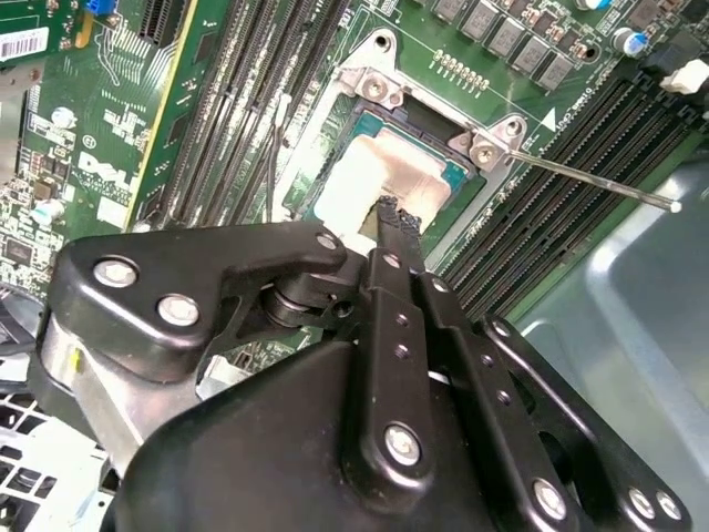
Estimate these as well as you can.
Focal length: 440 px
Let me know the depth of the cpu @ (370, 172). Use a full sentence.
Measured from the camera, the cpu @ (370, 172) is 6.4 inches away.

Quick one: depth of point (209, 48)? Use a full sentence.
The camera is separated from point (209, 48) by 5.6 inches.

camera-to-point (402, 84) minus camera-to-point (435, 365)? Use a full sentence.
The extra depth of point (402, 84) over point (435, 365) is 1.9 inches.

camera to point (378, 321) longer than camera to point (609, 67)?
No

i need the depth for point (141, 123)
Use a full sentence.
The distance between the camera and point (141, 123) comes out to 6.6 inches.

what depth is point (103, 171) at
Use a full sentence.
Point (103, 171) appears at a camera distance of 7.1 inches.

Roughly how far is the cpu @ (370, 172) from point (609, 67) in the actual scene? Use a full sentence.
The real-world distance between the cpu @ (370, 172) and point (609, 67) is approximately 3.5 inches.

